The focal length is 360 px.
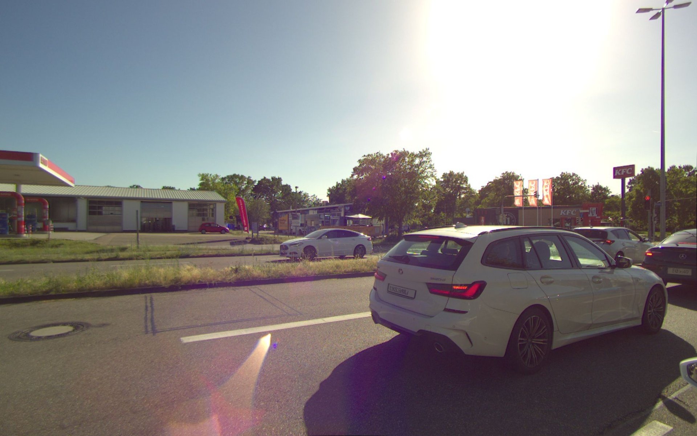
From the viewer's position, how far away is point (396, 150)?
3275cm

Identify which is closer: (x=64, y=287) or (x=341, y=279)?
(x=64, y=287)

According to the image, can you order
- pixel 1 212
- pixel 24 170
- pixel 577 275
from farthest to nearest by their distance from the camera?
pixel 24 170 > pixel 1 212 > pixel 577 275

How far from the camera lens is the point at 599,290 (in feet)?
14.0

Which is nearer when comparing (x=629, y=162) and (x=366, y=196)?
(x=366, y=196)

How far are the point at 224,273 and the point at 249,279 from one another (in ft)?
2.00

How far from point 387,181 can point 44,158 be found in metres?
27.4

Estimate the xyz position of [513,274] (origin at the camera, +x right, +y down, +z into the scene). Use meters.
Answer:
(1.65, 0.52, 3.62)

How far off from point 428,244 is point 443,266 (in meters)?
0.47

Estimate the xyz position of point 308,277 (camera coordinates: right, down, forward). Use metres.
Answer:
(-1.09, 1.39, 9.12)

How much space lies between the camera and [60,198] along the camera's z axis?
45230mm

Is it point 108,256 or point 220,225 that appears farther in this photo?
point 220,225

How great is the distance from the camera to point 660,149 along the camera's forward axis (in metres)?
21.7

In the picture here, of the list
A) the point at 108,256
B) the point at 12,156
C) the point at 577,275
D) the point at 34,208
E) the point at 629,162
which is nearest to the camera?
the point at 577,275

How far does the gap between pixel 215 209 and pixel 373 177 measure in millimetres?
32307

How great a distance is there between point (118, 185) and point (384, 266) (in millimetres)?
63881

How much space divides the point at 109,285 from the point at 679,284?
43.3 ft

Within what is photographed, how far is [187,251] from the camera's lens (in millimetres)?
19331

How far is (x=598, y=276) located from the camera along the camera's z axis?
4.37 metres

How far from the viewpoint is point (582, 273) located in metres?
4.18

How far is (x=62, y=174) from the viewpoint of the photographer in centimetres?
3430

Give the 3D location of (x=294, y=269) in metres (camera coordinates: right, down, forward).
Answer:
(-1.47, 1.23, 9.33)

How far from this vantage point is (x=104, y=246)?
69.3 feet
